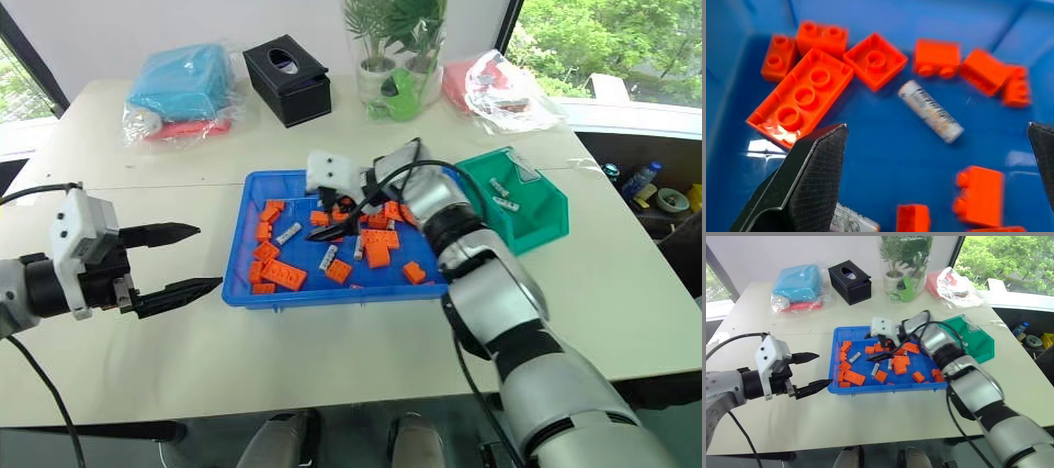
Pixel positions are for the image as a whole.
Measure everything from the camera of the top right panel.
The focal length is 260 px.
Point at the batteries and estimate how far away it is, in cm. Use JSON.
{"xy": [930, 110], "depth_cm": 16.7}
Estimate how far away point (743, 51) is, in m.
0.171
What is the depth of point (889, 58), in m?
0.181
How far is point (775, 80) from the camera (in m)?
0.164
